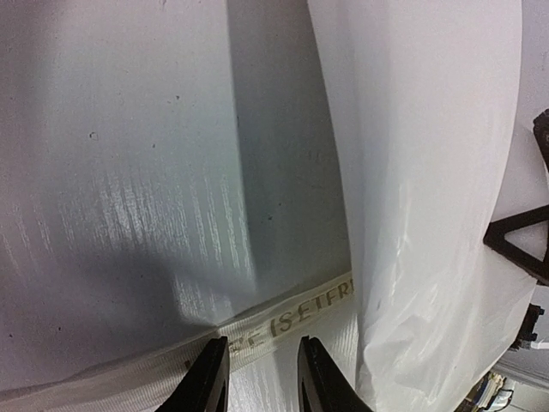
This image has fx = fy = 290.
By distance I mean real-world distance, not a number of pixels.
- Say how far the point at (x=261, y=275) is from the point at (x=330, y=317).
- ~5.8cm
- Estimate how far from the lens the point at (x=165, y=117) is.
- That's 7.2cm.
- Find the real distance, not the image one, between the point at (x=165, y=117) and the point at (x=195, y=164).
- My estimate is 1.6cm.
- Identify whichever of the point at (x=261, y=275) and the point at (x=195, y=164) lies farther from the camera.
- The point at (x=261, y=275) is more distant.
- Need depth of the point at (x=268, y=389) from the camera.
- The depth is 11.9cm.
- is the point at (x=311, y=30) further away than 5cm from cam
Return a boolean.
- True
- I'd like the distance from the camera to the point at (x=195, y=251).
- Maybe 8.5cm.
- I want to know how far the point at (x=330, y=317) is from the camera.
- Depth: 13.7cm.
